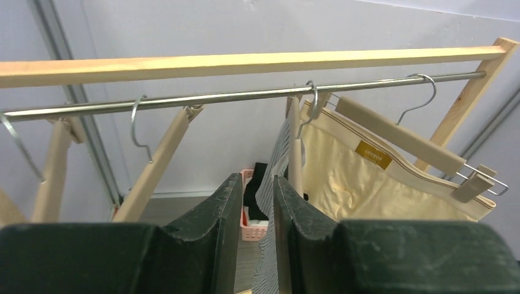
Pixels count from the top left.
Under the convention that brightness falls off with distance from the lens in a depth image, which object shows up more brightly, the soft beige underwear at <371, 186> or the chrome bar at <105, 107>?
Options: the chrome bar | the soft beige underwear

the chrome bar

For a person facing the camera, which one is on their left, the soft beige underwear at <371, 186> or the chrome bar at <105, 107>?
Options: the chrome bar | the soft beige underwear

the soft beige underwear

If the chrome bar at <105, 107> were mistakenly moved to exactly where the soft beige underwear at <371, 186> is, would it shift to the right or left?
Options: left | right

right

